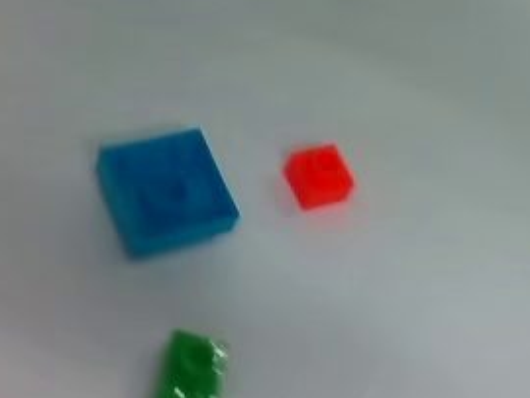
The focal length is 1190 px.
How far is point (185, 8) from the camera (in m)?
0.397
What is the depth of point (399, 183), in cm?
37.8
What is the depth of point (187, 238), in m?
0.335
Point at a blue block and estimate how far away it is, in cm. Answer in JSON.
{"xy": [163, 189], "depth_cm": 33.9}
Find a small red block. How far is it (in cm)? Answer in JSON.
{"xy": [317, 173], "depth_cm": 36.0}
